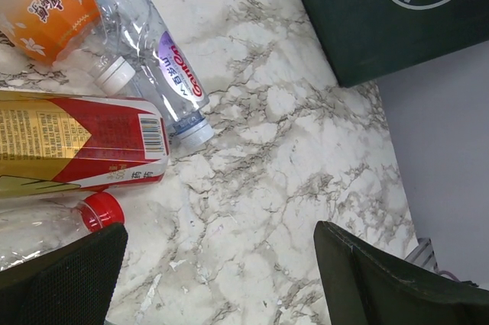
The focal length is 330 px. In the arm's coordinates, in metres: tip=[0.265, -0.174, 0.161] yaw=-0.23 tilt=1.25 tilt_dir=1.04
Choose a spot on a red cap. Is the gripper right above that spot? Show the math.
Red cap: pixel (100, 209)
Where the gripper would land: (93, 248)
Gap right in the picture ≈ -0.013 m (measured parallel to the ground, though from here the point appears right of the landing spot)
Gap up in the picture ≈ 0.023 m
Picture right, in the arm's axes = (cos(yaw), sin(yaw)) = (cos(-0.23), sin(-0.23)) = (0.974, -0.228)
Picture up, in the arm's axes = (-sin(yaw), cos(yaw)) = (0.228, 0.974)
Move = gap right × picture right + gap up × picture up = -0.013 × (0.974, -0.228) + 0.023 × (0.228, 0.974) = (-0.007, 0.025) m
Target = tip + move = (0.265, -0.174) + (-0.007, 0.025) = (0.258, -0.149) m
Distance to move = √((-0.007)² + 0.025²) = 0.026 m
Lined up (within 0.02 m)? 0.026 ≥ 0.02, so no
